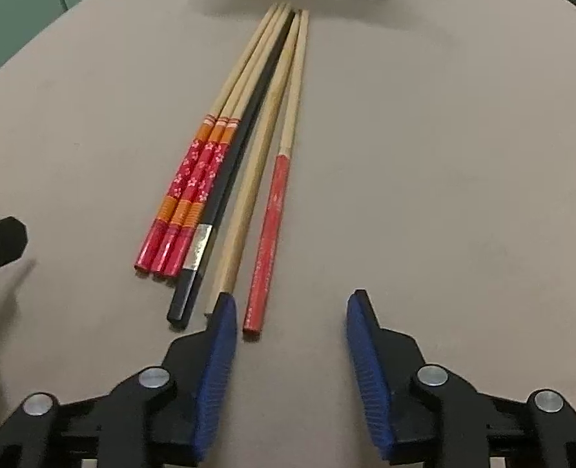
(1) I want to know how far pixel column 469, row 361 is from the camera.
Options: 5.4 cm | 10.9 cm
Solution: 10.9 cm
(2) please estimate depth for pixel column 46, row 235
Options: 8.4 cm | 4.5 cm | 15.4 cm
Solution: 15.4 cm
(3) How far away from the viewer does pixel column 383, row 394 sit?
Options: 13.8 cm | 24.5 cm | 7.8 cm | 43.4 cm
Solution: 7.8 cm
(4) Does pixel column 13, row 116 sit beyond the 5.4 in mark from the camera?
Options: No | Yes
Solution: Yes
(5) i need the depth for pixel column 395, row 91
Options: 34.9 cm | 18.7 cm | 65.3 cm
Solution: 18.7 cm
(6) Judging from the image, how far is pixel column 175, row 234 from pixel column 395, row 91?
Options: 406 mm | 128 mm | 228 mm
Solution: 128 mm
